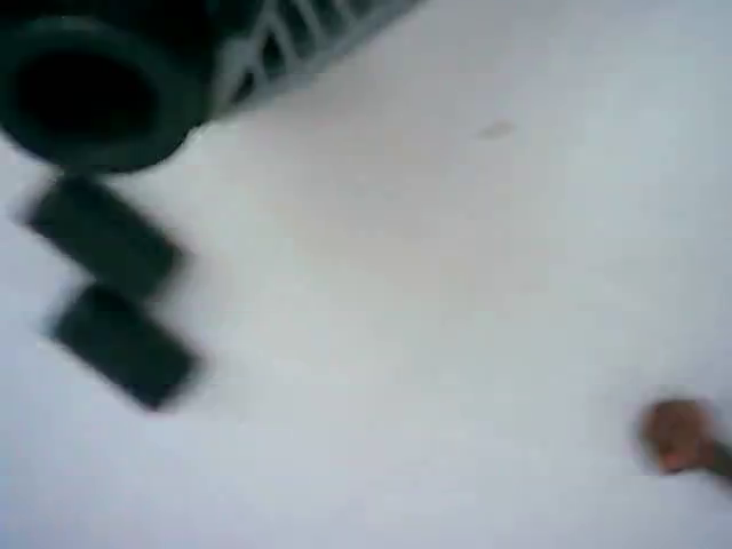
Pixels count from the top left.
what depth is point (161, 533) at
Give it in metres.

0.222

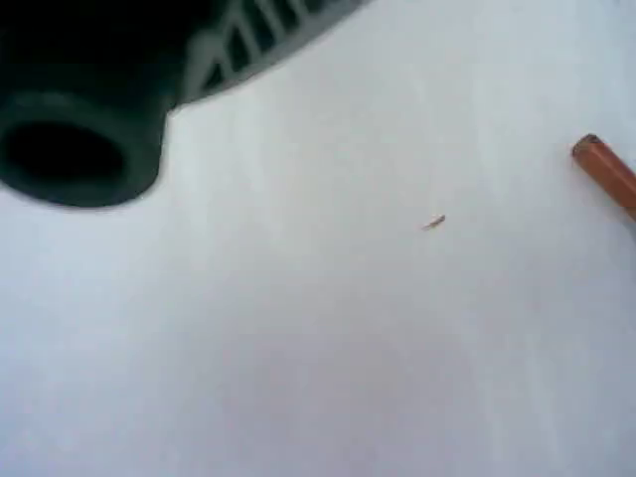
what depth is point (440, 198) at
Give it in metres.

0.225

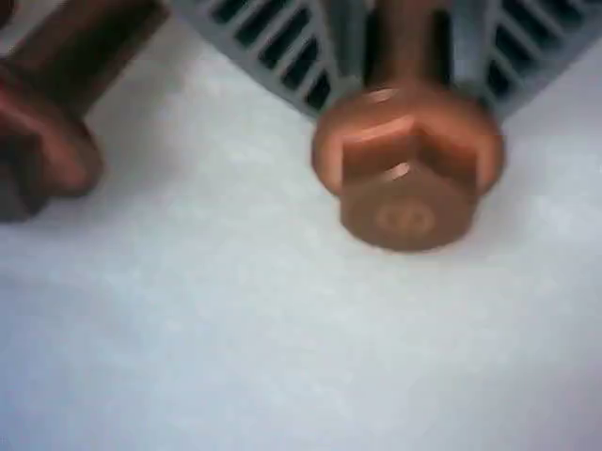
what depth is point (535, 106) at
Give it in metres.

0.096

